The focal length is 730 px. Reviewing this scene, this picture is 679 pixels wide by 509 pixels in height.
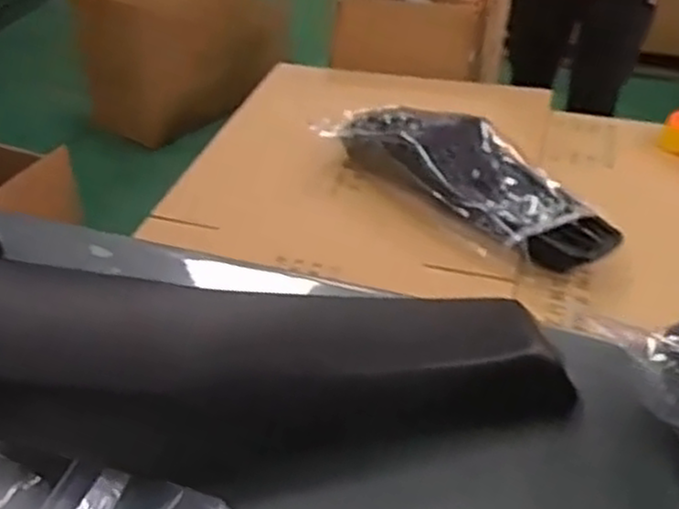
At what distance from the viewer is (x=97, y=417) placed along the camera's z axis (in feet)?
2.064

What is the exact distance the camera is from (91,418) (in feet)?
2.055

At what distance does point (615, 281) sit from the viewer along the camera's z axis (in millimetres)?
1323

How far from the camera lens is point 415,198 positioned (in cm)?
140.6

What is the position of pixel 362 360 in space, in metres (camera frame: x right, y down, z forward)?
(0.021, 0.107, 0.737)

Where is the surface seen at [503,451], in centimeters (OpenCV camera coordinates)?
(14.6, 18.0, 67.5)

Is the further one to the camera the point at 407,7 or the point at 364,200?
the point at 407,7

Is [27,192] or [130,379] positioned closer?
[130,379]

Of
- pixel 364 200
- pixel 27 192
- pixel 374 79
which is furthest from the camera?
pixel 374 79

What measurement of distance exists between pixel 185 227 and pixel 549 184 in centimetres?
64.4

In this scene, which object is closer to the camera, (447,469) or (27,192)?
(447,469)

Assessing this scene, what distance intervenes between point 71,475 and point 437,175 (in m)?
0.907

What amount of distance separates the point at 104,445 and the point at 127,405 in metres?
0.043

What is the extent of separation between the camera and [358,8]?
192.2 centimetres

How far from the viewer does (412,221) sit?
1.425 metres

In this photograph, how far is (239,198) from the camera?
4.709 ft

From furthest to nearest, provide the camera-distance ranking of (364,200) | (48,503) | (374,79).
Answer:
(374,79)
(364,200)
(48,503)

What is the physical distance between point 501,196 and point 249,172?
0.491 m

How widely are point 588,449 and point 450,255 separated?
0.685 metres

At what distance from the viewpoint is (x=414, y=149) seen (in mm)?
1375

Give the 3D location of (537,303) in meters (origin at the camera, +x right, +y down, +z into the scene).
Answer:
(0.316, 0.086, 1.264)

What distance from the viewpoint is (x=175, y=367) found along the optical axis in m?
0.679

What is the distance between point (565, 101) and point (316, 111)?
2.267 feet
